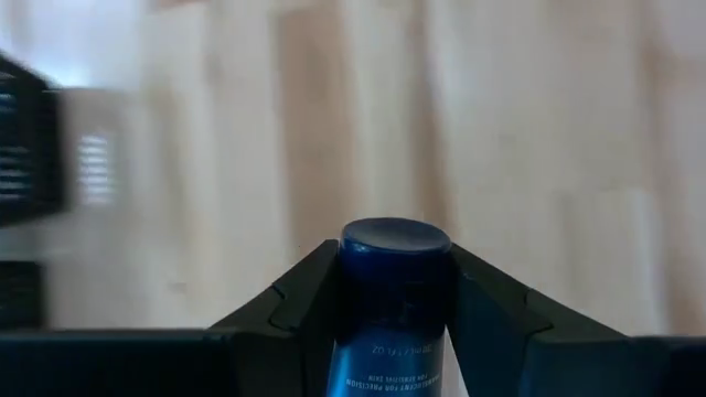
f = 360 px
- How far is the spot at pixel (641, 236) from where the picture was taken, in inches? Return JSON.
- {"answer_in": 6.4}
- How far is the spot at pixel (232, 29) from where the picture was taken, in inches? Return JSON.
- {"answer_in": 8.2}
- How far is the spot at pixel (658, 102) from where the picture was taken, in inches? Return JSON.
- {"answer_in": 6.3}
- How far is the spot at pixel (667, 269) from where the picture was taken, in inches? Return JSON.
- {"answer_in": 6.3}
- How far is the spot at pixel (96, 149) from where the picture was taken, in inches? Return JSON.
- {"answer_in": 9.0}
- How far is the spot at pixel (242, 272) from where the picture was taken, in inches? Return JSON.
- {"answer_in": 8.1}
